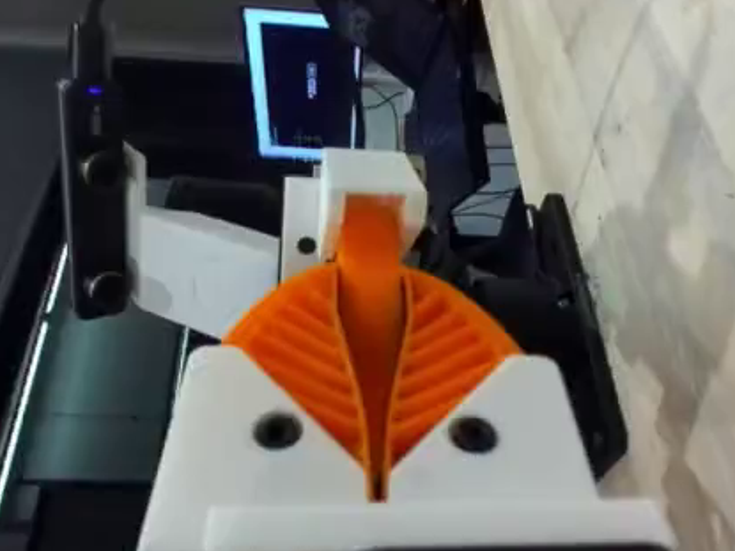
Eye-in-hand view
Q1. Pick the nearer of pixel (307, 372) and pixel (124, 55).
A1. pixel (307, 372)

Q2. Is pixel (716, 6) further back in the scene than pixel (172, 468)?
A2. Yes

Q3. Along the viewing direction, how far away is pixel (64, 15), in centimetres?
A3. 309.4

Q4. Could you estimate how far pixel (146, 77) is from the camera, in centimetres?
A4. 339.7

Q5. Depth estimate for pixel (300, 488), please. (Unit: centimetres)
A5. 11.0

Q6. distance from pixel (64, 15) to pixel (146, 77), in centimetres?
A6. 47.5

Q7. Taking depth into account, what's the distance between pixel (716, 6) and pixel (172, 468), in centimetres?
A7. 30.6

